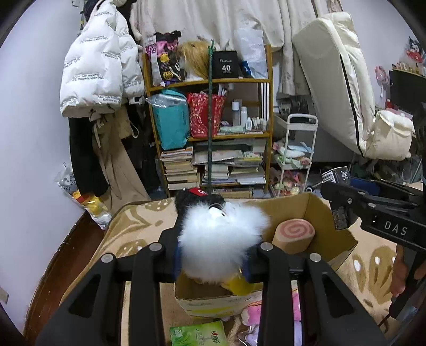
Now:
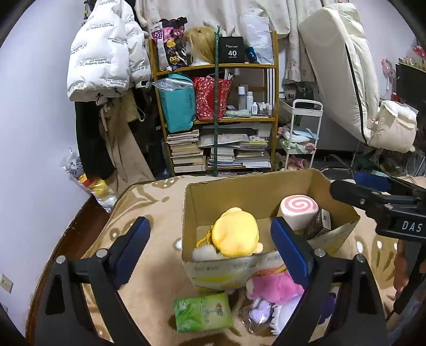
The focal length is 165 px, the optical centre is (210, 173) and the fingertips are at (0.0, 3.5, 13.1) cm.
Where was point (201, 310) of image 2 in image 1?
[197, 337]
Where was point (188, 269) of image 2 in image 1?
[182, 304]
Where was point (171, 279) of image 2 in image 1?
[166, 306]
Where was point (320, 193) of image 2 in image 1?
[317, 217]
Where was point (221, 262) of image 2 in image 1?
[215, 299]
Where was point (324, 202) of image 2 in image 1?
[321, 226]
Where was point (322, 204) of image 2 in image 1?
[318, 228]
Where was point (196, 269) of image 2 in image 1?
[190, 305]
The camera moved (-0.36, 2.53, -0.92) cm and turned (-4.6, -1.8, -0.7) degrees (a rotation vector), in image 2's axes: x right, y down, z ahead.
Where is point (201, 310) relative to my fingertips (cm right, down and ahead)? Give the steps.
Same point in image 1: (197, 337)
Lens distortion: too large to triangulate
Depth ≈ 15.8 cm
Right of the camera ≈ -1.2 cm
Down from the camera ≈ 17.7 cm
Offset = (right, down, depth) - fingertips = (-1.2, 17.7, 15.8) - (0.0, 3.5, 13.1) = (-1.2, 14.2, 2.7) cm
Between the fingers? no
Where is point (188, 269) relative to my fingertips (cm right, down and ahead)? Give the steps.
Same point in image 1: (182, 304)
Lens distortion: too large to triangulate
Depth ≈ 15.0 cm
Right of the camera ≈ -2.3 cm
Down from the camera ≈ 10.0 cm
Offset = (right, down, depth) - fingertips = (-2.3, 10.0, 15.0) - (0.0, 3.5, 13.1) = (-2.3, 6.5, 1.9) cm
Between the fingers? no
